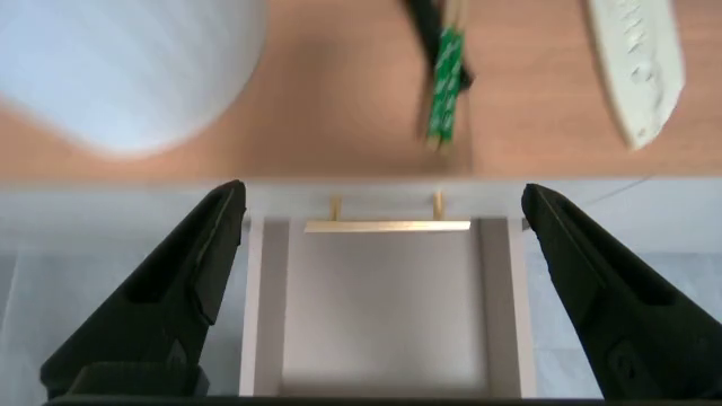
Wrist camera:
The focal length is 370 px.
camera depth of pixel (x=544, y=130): 9.1 in
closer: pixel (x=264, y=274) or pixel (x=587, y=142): Pixel (x=587, y=142)
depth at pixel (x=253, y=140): 9.9 in
